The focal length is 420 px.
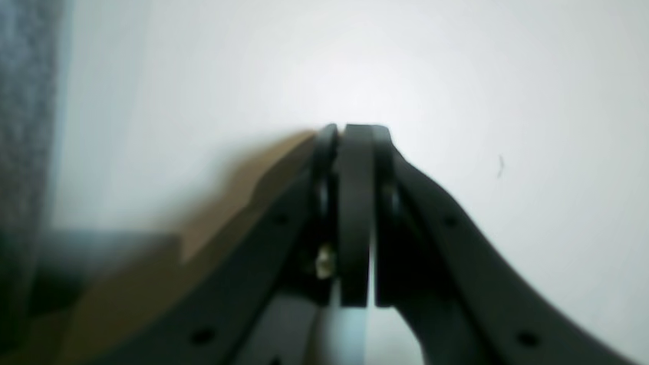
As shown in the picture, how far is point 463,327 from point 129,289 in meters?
0.095

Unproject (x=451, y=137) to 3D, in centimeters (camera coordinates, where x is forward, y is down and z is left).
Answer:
(13.3, -1.4, -4.1)

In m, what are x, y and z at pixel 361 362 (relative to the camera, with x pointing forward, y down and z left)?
(0.135, 0.059, -0.012)

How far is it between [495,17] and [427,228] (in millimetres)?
87

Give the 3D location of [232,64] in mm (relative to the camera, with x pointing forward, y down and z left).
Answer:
(118, -32, 24)

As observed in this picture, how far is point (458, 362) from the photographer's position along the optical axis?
0.218 ft

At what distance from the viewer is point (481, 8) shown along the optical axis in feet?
0.420

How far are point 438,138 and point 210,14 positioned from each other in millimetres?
75

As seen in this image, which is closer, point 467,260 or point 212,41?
point 467,260

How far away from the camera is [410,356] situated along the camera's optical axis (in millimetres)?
139

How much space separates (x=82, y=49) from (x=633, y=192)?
188 mm

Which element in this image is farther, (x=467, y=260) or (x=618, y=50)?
(x=618, y=50)

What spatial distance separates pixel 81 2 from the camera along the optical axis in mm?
110

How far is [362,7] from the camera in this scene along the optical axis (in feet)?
0.398

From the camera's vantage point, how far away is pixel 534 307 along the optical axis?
0.060 m

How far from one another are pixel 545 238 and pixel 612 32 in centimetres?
7.6

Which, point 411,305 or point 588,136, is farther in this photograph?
point 588,136

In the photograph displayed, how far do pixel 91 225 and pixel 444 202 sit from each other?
3.62 inches

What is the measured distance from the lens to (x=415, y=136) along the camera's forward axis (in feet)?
0.425

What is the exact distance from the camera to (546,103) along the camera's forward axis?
5.44 inches

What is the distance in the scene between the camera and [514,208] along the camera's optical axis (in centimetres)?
14.2
